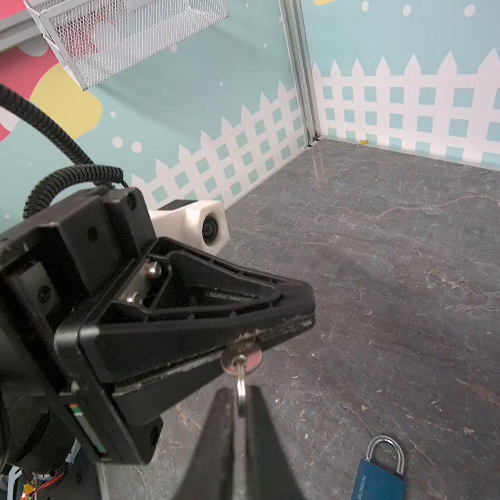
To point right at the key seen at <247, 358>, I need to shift 0.2 inches right and 0.2 inches up.
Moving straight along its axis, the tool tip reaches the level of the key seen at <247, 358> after 0.6 inches.
